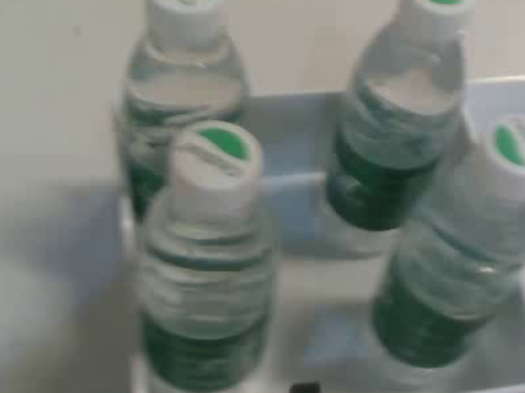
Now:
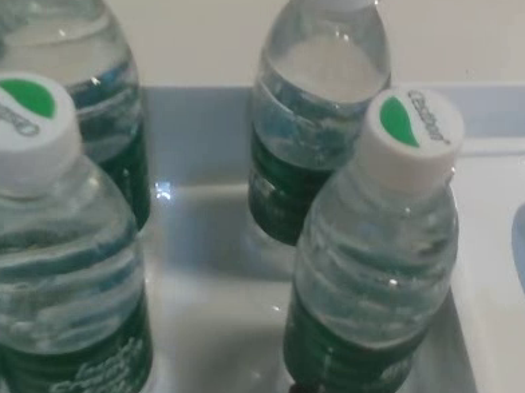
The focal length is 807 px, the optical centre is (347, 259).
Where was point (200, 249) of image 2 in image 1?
[278, 232]
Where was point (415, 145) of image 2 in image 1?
[524, 164]
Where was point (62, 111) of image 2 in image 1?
[253, 153]
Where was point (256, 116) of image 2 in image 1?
[346, 123]
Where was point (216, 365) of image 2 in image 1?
[306, 335]
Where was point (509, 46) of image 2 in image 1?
out of view
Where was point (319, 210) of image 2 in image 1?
[429, 213]
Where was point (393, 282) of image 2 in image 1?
[488, 269]
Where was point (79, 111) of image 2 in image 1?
hidden
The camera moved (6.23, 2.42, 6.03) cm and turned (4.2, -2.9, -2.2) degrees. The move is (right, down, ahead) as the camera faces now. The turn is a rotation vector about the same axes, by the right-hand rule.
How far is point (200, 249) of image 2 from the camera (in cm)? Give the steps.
In image 1: (278, 232)
Lens distortion: small
Without the rotation = (278, 232) rotated by (-4.2, 2.9, 2.2) degrees = (319, 289)
Parallax in x = 319 - 200 = 119 px
Pixels from centre = 319 - 347 = -28 px
Depth = (focal length · move right - pixels from centre · move ahead) / parallax = (807 · 6.23 - (-28) · 6.03) / 119 = (5027.61 - (-168.84)) / 119 = 5196.45 / 119 = 43.7 cm
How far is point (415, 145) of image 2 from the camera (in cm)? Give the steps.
In image 1: (524, 164)
Lens distortion: small
Without the rotation = (524, 164) rotated by (-4.2, 2.9, 2.2) degrees = (569, 230)
Parallax in x = 569 - 415 = 154 px
Pixels from centre = 569 - 347 = 222 px
Depth = (focal length · move right - pixels from centre · move ahead) / parallax = (807 · 6.23 - 222 · 6.03) / 154 = (5027.61 - 1338.66) / 154 = 3688.95 / 154 = 24.0 cm
